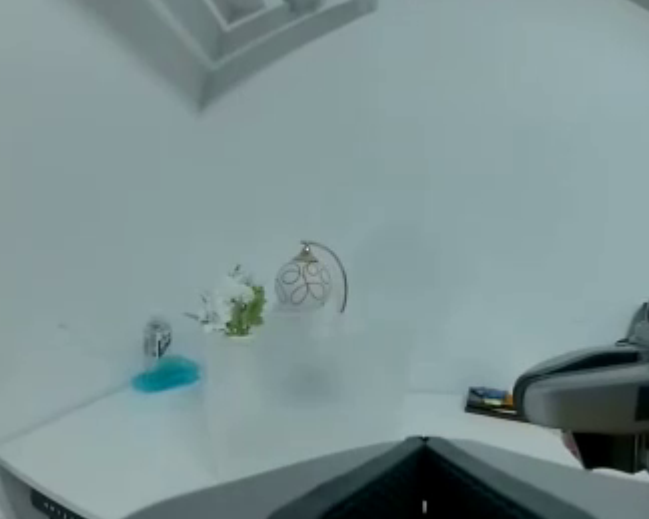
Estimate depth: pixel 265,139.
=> ~94.5 cm.
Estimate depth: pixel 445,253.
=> ~81.0 cm.
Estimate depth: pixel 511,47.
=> ~80.1 cm.
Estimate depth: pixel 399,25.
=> ~88.5 cm.
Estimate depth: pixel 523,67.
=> ~78.8 cm.
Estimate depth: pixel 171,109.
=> ~88.0 cm.
